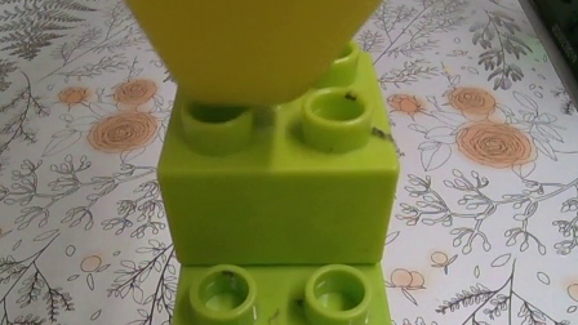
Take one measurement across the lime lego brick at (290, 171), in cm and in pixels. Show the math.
Real span ≈ 3.2 cm
Opposite edges: (165, 206), (394, 144)
Span in the image = √((394 - 165)² + (206 - 144)²) = 237 px
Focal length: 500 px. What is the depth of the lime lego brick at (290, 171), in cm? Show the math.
Depth = focal length × real span / span in the image = 500 × 3.2 / 237 = 6.8 cm
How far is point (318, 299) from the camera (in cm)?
7.1
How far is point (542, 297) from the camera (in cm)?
19.8
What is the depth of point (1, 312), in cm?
20.3
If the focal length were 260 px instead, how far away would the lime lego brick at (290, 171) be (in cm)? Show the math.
Depth = focal length × real span / span in the image = 260 × 3.2 / 237 = 3.5 cm
